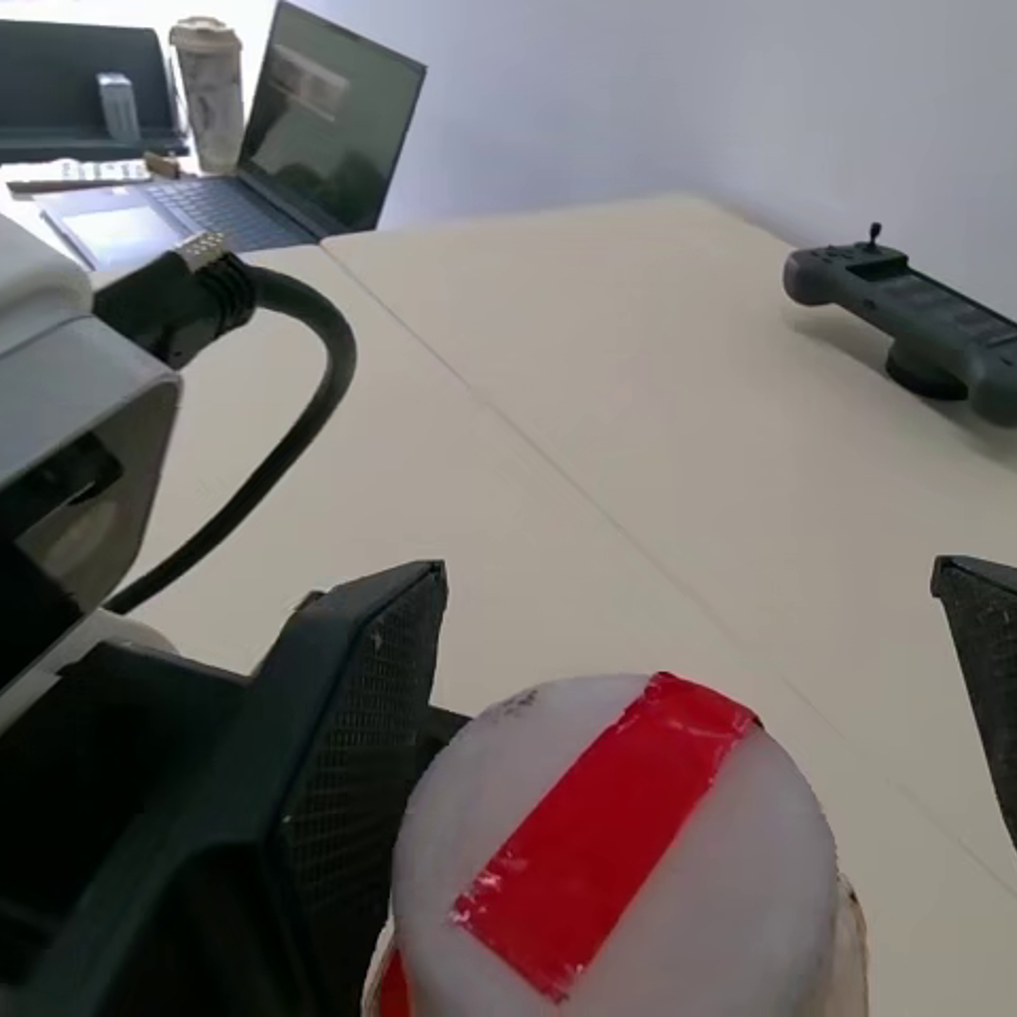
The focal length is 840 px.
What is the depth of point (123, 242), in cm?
93.7
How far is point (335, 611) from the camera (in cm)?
8.2
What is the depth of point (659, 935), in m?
0.067
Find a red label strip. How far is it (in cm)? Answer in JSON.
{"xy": [549, 895], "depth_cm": 6.8}
